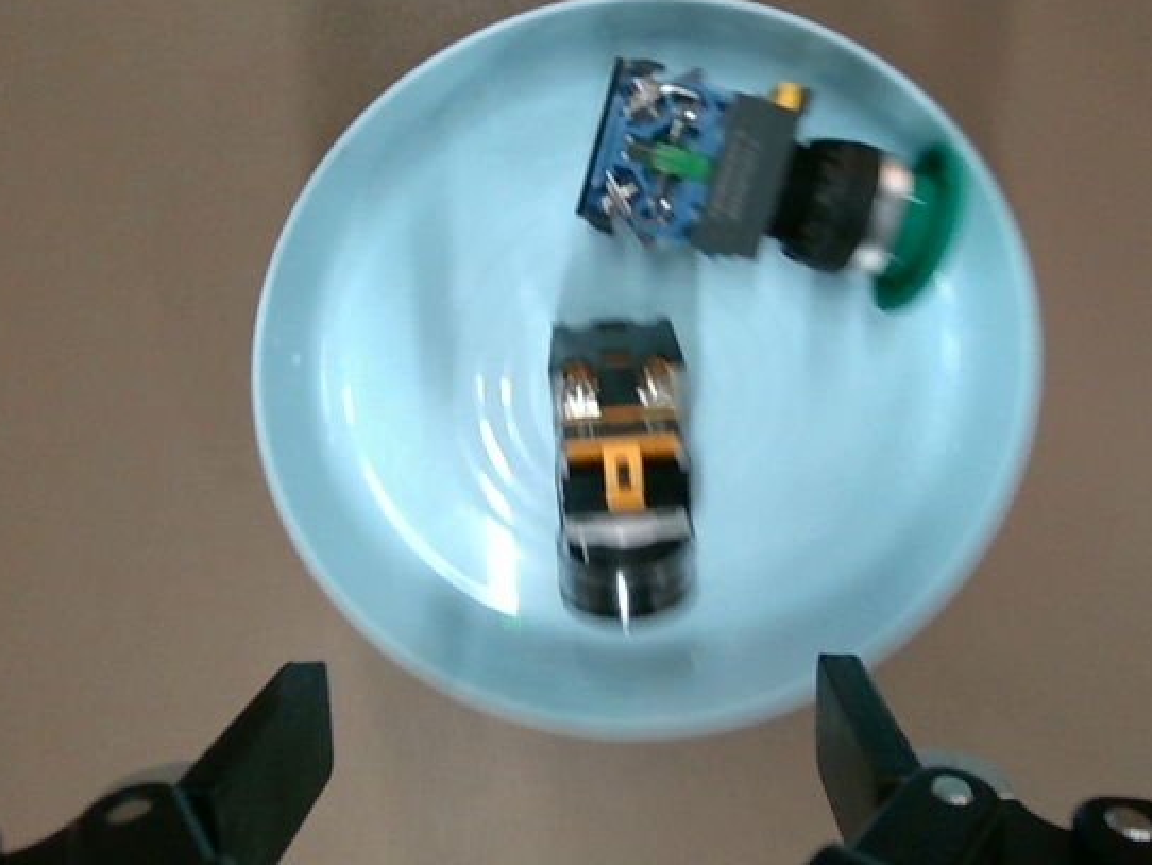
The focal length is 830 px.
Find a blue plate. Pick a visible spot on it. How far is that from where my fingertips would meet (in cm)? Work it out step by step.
Where the fingertips would meet: pixel (577, 675), depth: about 16.4 cm
Blue plate: pixel (861, 434), depth: about 22.0 cm
Forward = object depth - fingertip depth = 22.0 - 16.4 = 5.6 cm
Right of the fingertips: about 7.2 cm
Down from the fingertips: about -4.3 cm
Distance = sqrt(forward^2 + right^2 + down^2) = sqrt(5.6^2 + 7.2^2 + (-4.3)^2) = 10.1 cm
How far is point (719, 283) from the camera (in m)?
0.205
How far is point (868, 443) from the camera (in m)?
0.221
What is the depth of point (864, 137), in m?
0.184
